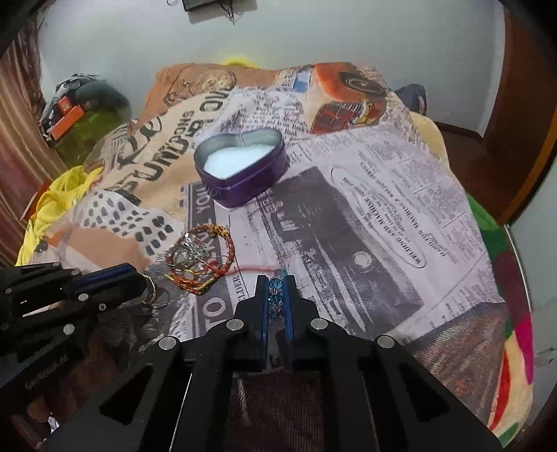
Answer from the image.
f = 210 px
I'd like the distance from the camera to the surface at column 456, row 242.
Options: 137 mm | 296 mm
137 mm

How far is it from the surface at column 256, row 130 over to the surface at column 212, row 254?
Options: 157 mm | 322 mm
157 mm

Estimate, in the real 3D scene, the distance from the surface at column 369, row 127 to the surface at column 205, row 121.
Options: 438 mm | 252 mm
252 mm

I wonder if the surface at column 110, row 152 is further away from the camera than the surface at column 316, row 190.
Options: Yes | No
Yes

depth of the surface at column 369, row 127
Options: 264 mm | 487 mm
264 mm

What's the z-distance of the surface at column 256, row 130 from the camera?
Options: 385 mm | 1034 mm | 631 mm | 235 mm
235 mm

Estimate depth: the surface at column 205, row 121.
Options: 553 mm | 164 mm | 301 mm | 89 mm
301 mm

